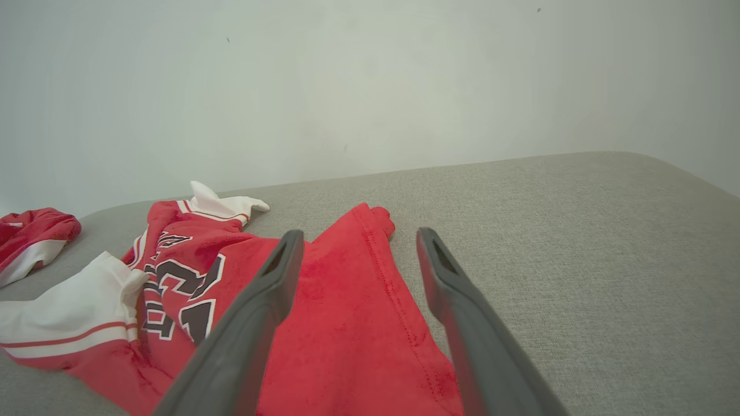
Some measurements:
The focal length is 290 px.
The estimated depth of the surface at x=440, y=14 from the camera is 487 mm.
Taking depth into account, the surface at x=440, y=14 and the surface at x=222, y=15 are 409 mm apart.
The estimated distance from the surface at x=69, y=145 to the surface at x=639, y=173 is 1198 mm.
